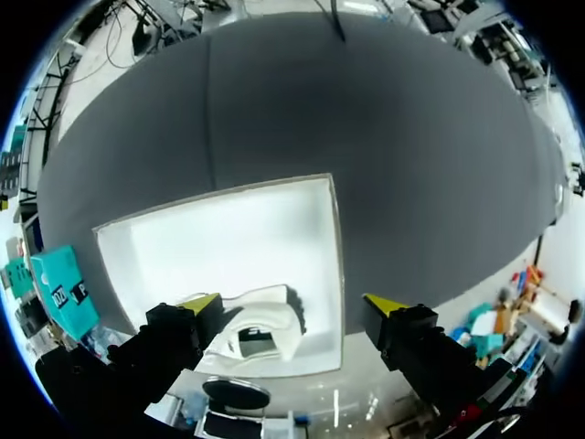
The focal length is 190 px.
Input: quick check: the spot at (207, 79) or the spot at (364, 351) closer to cam?
Output: Looks like the spot at (207, 79).
Input: More than 100 mm between the camera and the white shoebox at (229, 248)? Answer yes or no.
Output: yes
Input: How far apart, point to point, are the white shoebox at (229, 248) and the spot at (330, 266)?
Output: About 166 mm apart.
Input: Please tell me the depth of the spot at (330, 266) as seen from the camera.
Output: I'd say 306 mm.
